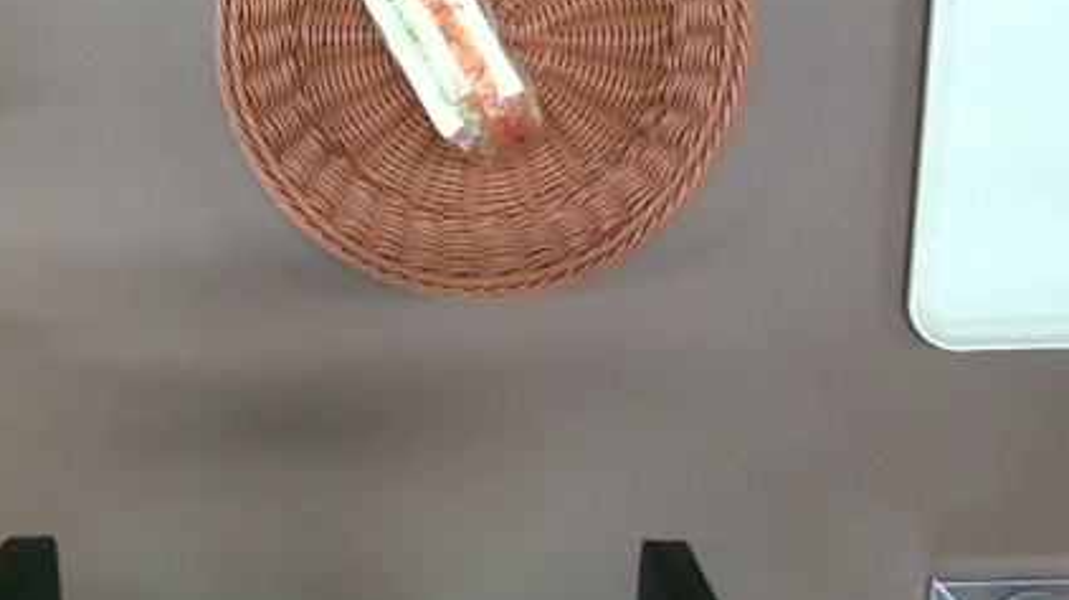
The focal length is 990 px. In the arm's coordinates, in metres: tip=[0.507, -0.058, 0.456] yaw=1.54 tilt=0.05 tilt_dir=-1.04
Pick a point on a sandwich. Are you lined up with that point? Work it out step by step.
Sandwich: at (444, 34)
Going straight down, the gripper lands at: (437, 186)
Gap right in the image ≈ 0.007 m
Gap up in the image ≈ 0.090 m
Image right, in the arm's axes = (cos(yaw), sin(yaw)) = (cos(1.54), sin(1.54)) = (0.031, 1.000)
Image up, in the arm's axes = (-sin(yaw), cos(yaw)) = (-1.000, 0.031)
Move = gap right × image right + gap up × image up = 0.007 × (0.031, 1.000) + 0.090 × (-1.000, 0.031) = (-0.090, 0.010) m
Goal = tip + move = (0.507, -0.058) + (-0.090, 0.010) = (0.417, -0.048) m
Distance to move = √((-0.090)² + 0.010²) = 0.091 m
Lined up (within 0.02 m)? 0.091 ≥ 0.02, so no
